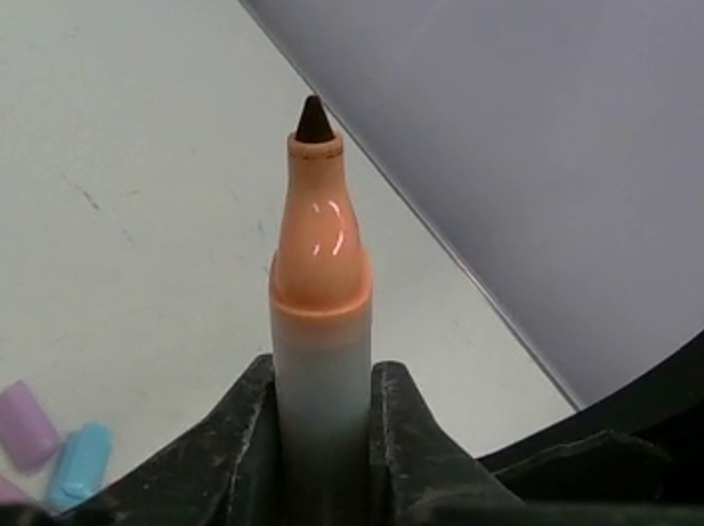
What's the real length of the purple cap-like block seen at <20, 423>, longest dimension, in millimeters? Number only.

41

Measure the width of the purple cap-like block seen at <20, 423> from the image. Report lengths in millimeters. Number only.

25

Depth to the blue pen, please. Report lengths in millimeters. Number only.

393

